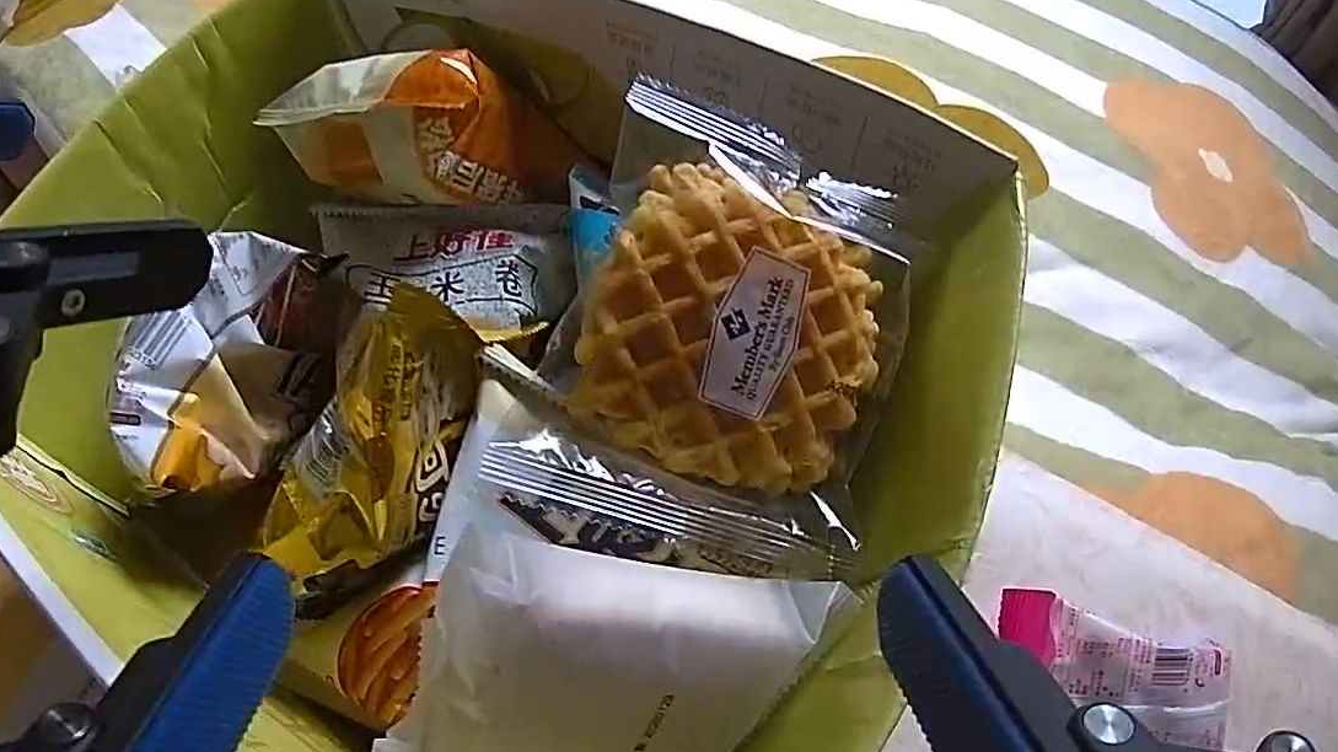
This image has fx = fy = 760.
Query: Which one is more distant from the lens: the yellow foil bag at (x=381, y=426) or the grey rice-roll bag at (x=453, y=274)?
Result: grey rice-roll bag
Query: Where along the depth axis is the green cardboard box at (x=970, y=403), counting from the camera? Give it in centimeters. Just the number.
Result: 16.8
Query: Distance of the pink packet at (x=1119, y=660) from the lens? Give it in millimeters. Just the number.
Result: 197
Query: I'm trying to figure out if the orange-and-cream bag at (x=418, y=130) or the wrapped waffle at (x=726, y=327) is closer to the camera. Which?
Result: wrapped waffle
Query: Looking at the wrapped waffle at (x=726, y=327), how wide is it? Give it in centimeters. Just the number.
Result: 7.8
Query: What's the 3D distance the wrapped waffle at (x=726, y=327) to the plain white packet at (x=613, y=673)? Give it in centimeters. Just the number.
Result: 9.0
